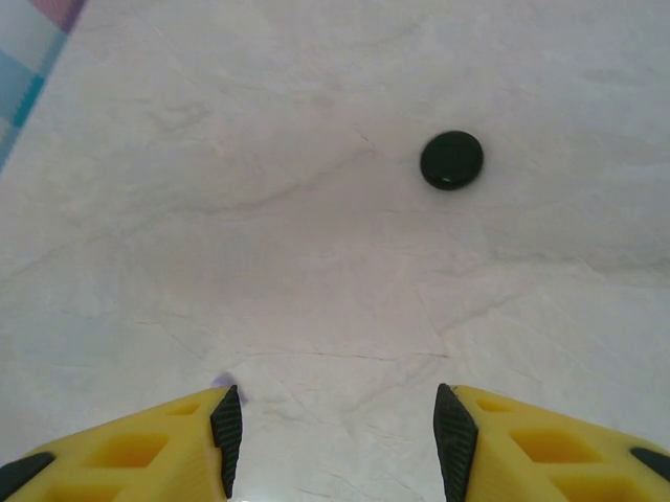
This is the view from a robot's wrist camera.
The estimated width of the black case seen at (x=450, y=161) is 5 centimeters.
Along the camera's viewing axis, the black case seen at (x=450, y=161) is 32 centimeters out.
